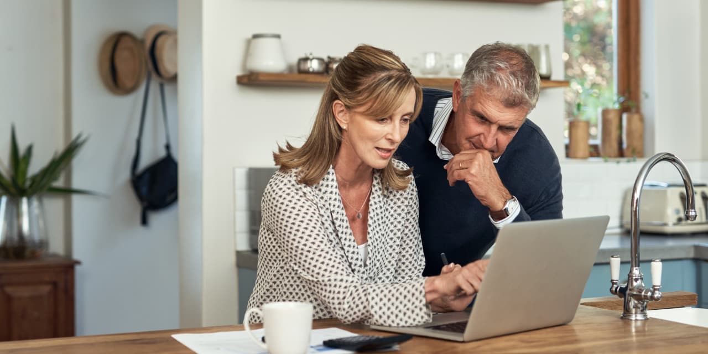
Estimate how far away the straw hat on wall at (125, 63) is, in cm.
460.5
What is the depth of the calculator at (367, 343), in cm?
143.6
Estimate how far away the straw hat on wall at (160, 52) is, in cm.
462.1
